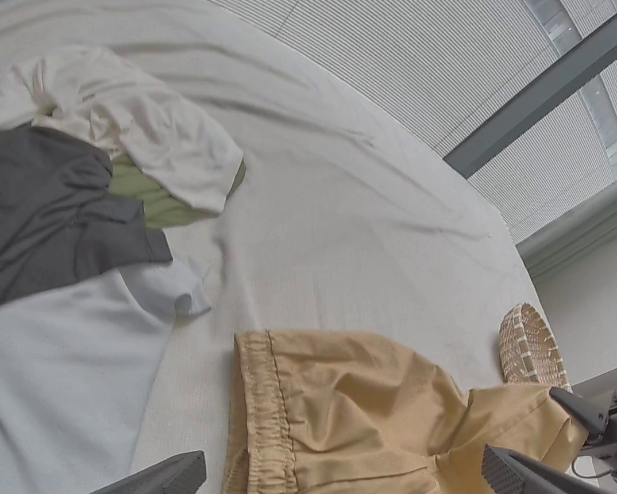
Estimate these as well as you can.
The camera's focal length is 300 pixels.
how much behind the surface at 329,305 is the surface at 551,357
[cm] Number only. 22.4
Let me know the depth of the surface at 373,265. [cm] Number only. 44.5
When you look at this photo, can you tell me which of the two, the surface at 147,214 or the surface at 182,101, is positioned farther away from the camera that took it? surface at 182,101
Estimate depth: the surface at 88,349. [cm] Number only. 17.6
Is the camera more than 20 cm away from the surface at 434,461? Yes.
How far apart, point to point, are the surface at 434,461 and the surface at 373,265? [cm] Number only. 28.3
